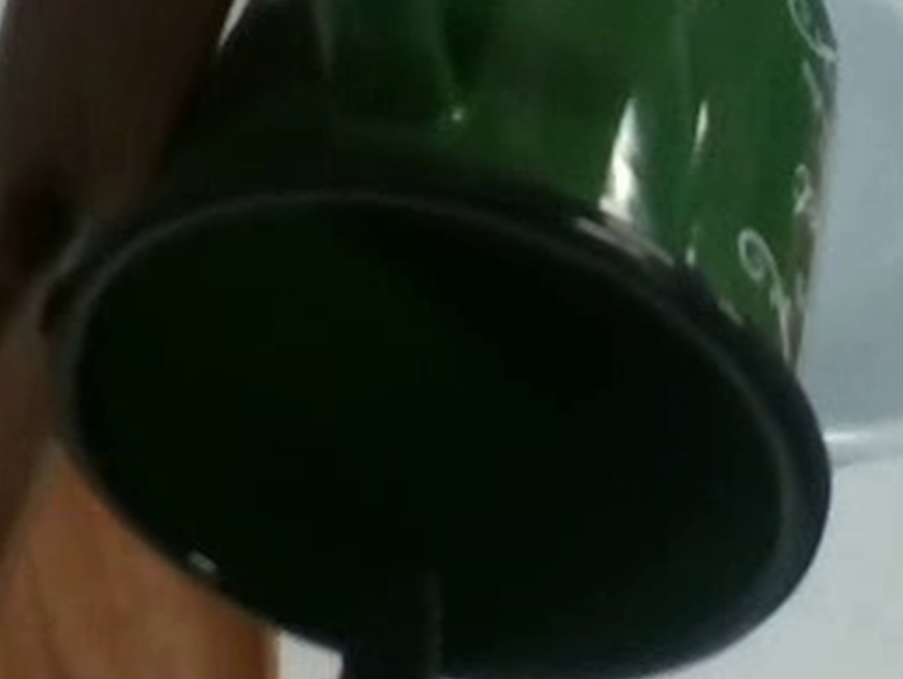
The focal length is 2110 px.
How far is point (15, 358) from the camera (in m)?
0.30
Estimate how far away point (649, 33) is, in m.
0.23
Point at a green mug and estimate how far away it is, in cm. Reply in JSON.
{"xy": [442, 316], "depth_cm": 27.5}
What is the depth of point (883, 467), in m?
0.54
